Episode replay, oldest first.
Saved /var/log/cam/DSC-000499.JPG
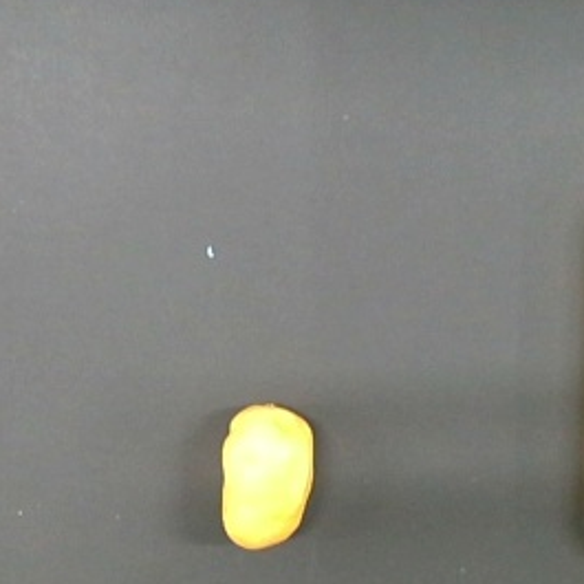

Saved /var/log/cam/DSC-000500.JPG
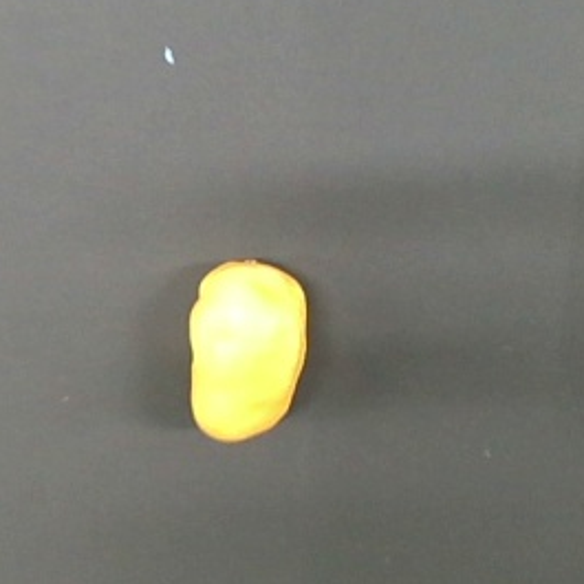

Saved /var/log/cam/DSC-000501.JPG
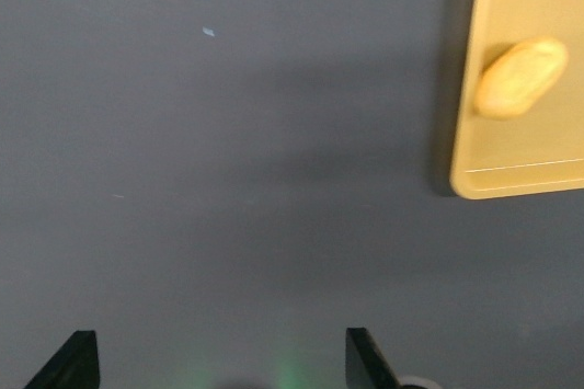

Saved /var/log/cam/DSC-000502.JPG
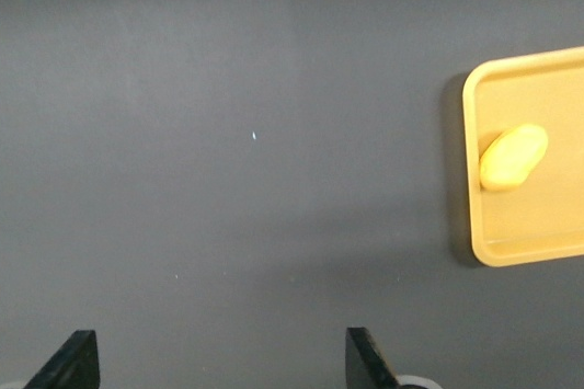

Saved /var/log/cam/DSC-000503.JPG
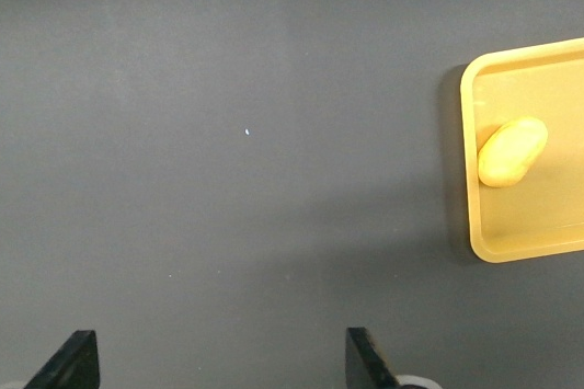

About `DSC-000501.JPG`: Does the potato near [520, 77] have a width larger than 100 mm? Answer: No.
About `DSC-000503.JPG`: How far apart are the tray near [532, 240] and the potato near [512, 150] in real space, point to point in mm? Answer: Approximately 144 mm.
